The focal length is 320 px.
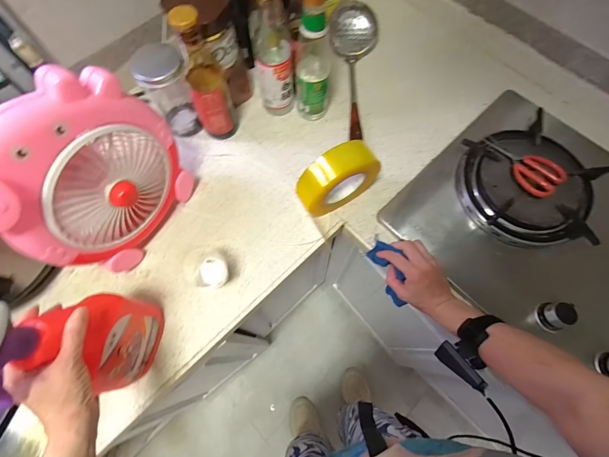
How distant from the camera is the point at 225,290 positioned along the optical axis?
1.793 feet

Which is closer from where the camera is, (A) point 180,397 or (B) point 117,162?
(B) point 117,162

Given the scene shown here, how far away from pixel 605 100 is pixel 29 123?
1.058 meters

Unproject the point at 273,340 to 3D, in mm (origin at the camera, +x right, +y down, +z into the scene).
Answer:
(-127, 467, 1328)

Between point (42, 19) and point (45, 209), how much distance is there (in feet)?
1.209

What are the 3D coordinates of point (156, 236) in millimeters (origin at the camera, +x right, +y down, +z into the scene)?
(-267, 15, 578)

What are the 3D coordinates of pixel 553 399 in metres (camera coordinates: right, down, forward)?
(0.255, 0.175, 0.327)

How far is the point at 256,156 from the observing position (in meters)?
0.650

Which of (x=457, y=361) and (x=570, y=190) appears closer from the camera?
(x=457, y=361)

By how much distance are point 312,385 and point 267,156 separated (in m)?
0.987

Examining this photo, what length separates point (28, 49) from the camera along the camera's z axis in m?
0.511

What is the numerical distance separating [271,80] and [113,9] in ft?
1.040

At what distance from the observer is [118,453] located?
100.7cm

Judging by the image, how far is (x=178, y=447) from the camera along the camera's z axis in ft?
3.940

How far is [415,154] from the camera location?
664 millimetres

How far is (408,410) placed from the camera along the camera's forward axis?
1.288 m

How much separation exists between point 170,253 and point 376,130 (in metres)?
0.470

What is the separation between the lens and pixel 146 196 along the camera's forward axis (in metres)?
0.511

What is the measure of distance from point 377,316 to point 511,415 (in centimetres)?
50.1

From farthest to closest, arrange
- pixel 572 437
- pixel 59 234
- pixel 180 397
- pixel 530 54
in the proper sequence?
pixel 180 397 > pixel 530 54 > pixel 59 234 > pixel 572 437

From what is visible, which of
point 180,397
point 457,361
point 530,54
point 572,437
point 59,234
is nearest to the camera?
point 572,437

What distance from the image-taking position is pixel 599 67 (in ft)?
2.251

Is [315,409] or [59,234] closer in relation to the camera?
[59,234]
